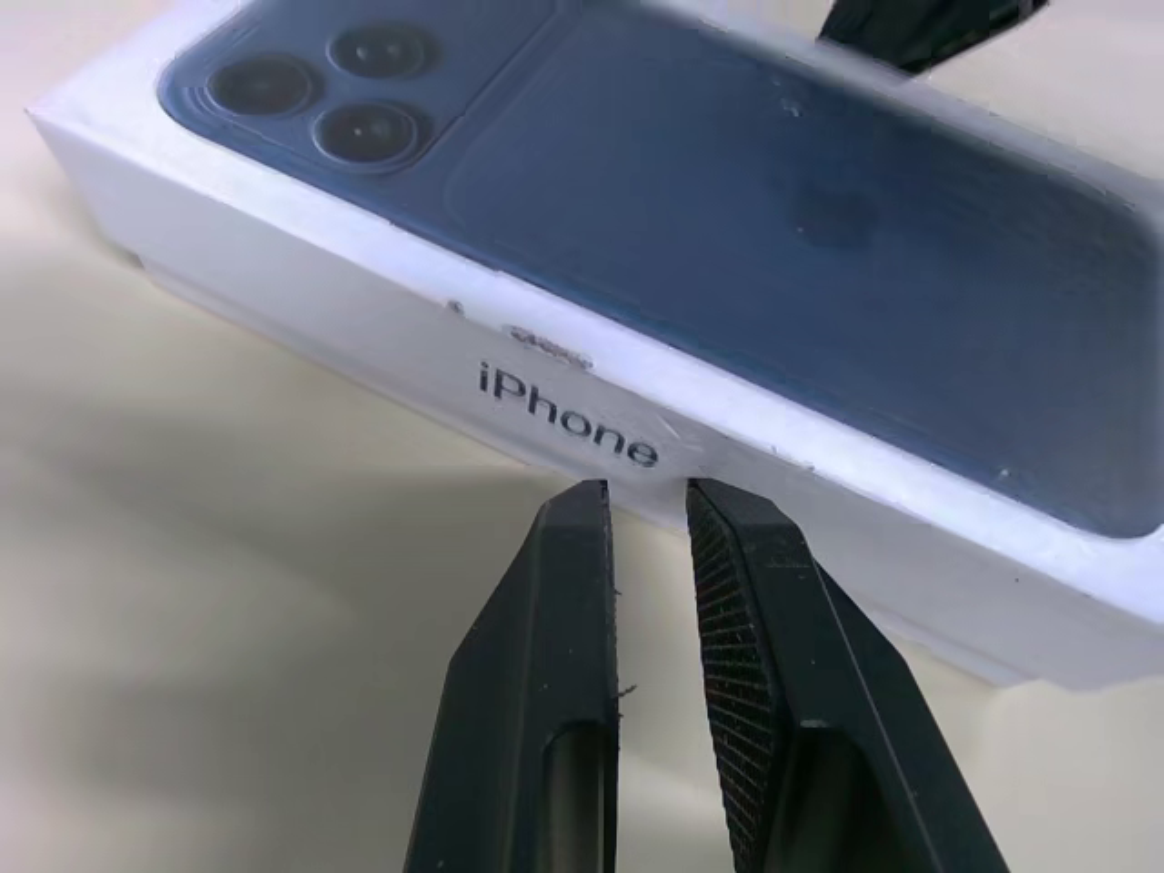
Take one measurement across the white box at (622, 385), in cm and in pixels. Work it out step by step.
Physical size ≈ 17.9 cm
Edges: (78, 75), (1135, 678)
Size in the image = √((1135 - 78)² + (678 - 75)²) = 1217 px
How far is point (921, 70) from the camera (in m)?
0.144
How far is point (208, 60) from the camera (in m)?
0.113
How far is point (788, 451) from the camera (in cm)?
9.1
